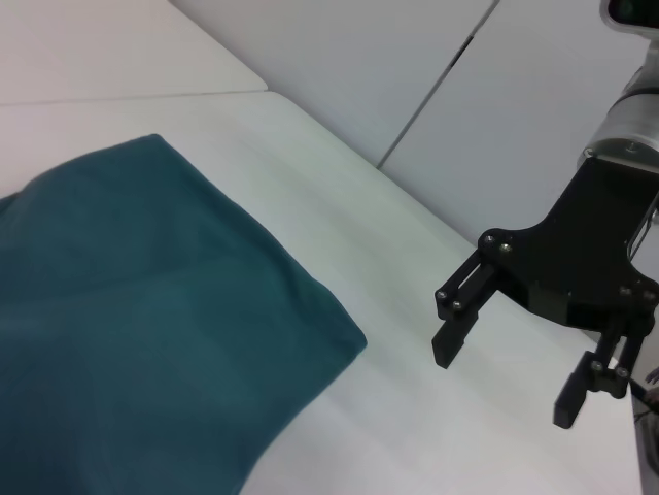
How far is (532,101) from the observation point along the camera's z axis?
0.757 metres

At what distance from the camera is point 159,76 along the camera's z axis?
671 millimetres

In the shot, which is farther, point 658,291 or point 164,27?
point 164,27

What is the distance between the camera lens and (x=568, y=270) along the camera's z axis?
324 millimetres

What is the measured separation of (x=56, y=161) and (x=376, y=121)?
481 mm

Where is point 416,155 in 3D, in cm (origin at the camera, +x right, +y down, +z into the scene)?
(12.4, -12.8, 83.2)

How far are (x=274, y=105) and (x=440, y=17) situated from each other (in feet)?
0.754

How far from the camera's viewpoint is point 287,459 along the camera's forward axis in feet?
1.159

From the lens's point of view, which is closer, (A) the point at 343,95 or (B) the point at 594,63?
(B) the point at 594,63

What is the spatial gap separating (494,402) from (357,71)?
0.479m

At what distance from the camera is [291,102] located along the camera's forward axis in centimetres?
86.0

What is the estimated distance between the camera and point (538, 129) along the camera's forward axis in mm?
764

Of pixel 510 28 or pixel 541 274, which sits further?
pixel 510 28

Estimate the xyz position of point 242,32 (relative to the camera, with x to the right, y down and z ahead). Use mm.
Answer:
(-111, -303, 871)

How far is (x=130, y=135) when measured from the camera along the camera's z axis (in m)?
0.538

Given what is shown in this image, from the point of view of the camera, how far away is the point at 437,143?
816 millimetres

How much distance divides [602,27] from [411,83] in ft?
0.738

